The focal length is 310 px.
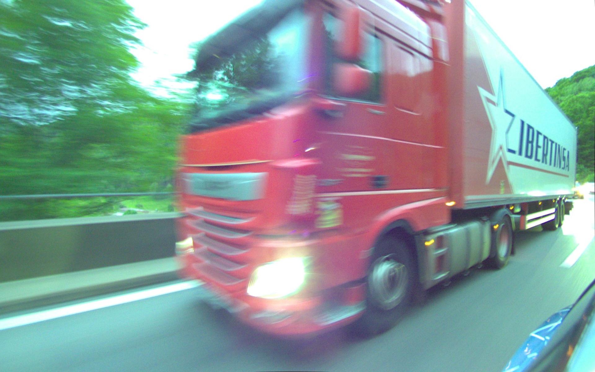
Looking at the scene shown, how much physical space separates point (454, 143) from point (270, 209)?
2556 millimetres

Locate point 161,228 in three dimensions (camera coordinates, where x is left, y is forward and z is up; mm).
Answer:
(2294, 5362, -775)

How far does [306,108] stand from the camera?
2.74m

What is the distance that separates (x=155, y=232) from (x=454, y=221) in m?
4.76

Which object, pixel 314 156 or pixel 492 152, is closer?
pixel 314 156

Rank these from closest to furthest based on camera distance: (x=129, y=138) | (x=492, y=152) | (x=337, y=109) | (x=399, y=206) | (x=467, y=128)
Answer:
1. (x=337, y=109)
2. (x=399, y=206)
3. (x=467, y=128)
4. (x=492, y=152)
5. (x=129, y=138)

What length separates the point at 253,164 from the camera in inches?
131

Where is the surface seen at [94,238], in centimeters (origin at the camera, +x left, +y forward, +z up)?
(304, 471, -82)

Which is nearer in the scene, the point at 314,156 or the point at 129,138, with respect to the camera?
the point at 314,156

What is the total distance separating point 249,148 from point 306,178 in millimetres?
982

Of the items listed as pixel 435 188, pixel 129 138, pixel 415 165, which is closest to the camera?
pixel 415 165

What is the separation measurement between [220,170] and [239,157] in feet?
1.91

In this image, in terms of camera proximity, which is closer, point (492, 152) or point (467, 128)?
point (467, 128)

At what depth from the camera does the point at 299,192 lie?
276 cm

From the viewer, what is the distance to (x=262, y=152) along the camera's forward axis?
3.20 metres

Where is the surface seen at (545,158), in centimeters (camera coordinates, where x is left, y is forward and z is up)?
(-645, 787, 59)

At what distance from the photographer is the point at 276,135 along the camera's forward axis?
3.04 metres

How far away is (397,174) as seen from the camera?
3122mm

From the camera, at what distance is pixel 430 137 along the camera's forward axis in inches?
141

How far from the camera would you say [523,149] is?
6.35 m

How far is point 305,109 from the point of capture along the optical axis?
2.73 metres

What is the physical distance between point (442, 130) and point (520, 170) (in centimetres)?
359

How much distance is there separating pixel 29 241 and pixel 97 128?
11.0 m
